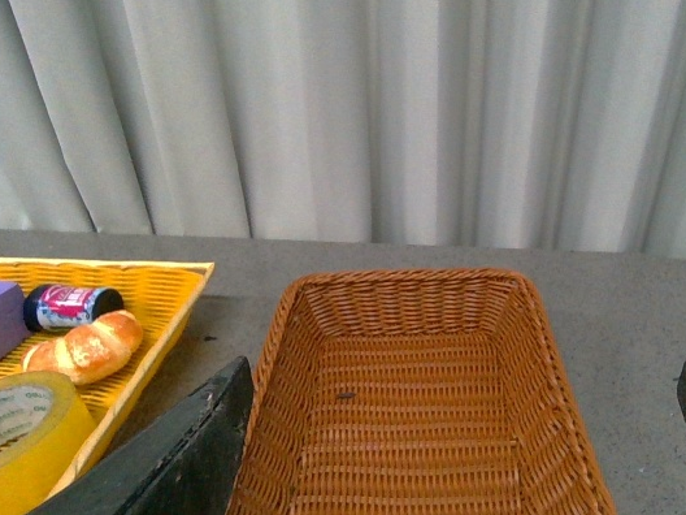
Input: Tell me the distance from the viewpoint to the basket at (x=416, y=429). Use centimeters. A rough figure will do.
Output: The basket at (x=416, y=429) lies at roughly 42 cm from the camera.
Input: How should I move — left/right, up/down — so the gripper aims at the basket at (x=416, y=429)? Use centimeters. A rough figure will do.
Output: Pointing the fingers straight at the basket at (x=416, y=429) calls for a shift of 1 cm to the left and 26 cm down.
